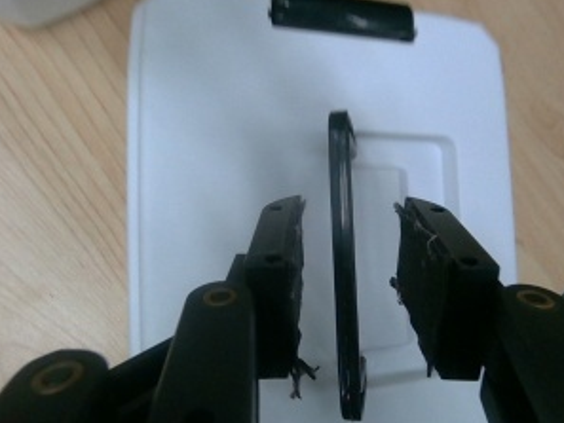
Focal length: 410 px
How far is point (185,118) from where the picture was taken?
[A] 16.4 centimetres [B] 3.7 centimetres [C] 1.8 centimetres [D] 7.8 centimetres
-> A
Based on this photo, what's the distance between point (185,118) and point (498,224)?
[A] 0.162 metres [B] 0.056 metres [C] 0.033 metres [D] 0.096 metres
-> A
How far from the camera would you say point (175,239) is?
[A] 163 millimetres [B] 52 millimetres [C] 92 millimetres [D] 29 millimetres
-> A
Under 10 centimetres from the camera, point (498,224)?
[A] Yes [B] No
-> B
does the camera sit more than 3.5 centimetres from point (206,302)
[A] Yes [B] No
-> A
